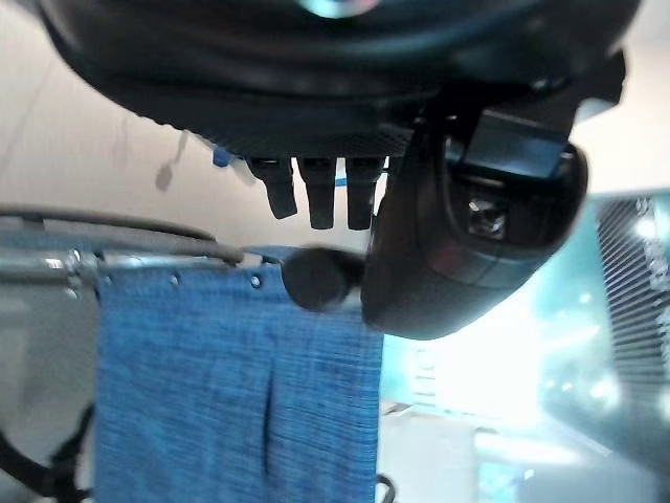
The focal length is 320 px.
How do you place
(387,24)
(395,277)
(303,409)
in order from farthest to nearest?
(303,409) > (395,277) > (387,24)

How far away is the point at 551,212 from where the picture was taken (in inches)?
1.91

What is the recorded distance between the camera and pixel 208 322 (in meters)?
0.305

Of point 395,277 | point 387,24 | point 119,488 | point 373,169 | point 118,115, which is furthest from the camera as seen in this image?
point 118,115

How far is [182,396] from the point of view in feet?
0.995

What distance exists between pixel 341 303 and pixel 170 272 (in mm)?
300

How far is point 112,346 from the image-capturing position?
354mm

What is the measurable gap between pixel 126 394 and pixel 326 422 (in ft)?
0.785

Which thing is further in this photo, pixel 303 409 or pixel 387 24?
pixel 303 409

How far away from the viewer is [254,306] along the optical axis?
28.8 cm

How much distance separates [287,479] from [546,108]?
29.1cm

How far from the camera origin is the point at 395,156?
87 mm

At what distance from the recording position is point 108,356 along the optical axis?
0.354 meters

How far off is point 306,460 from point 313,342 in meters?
0.089

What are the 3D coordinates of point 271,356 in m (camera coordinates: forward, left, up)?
(0.270, 0.069, -0.081)

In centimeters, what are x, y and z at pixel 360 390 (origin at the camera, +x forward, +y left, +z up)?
(23.6, -0.6, -9.5)

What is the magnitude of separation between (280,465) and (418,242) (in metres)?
0.269

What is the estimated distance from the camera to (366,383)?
235mm

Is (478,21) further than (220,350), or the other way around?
(220,350)

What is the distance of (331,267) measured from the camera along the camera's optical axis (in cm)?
10.3

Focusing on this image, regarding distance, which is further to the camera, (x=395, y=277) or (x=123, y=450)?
(x=123, y=450)

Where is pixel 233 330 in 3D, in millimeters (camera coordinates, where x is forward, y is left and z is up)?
(292, 110, -63)

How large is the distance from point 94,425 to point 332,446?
0.980ft
